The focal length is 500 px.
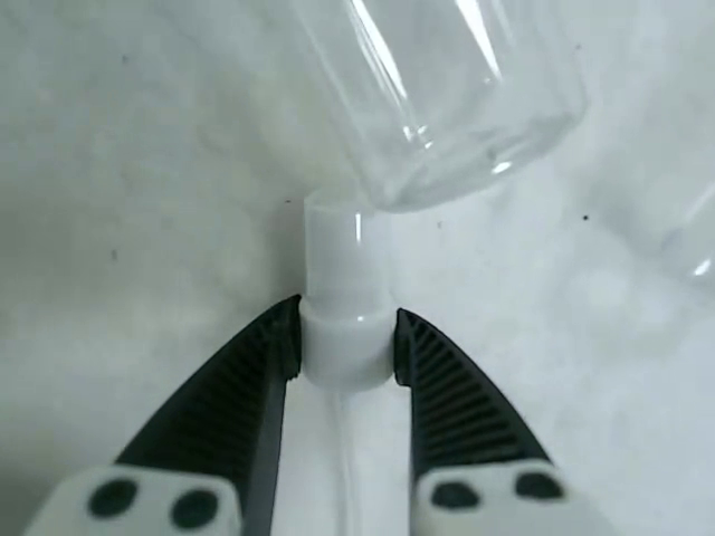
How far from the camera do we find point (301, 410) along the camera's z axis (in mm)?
141

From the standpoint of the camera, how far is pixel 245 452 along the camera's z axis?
0.323 ft

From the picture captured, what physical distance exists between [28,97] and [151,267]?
0.046m

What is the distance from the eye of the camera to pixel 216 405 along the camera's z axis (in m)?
0.109

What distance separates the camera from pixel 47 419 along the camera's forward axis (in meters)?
0.136

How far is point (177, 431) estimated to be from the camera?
0.334ft

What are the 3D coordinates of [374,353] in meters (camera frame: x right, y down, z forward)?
(0.002, 0.024, 0.139)

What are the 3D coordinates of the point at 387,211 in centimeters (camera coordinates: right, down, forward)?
(0.6, -1.6, 13.9)

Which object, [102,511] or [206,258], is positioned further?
[206,258]

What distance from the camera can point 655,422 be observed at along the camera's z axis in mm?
146

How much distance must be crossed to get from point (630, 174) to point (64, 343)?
149 millimetres

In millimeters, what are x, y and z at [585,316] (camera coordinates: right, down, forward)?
(59, 13, 135)

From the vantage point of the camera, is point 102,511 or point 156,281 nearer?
point 102,511

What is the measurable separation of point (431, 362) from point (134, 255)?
78 millimetres

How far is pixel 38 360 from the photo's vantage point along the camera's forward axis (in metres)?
0.131

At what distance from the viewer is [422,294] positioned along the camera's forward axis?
131 mm

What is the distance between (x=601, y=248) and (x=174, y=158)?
0.108m

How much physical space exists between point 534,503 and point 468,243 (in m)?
0.064

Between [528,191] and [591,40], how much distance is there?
3.6cm

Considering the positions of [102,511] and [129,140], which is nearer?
[102,511]

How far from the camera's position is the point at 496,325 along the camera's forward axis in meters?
0.135
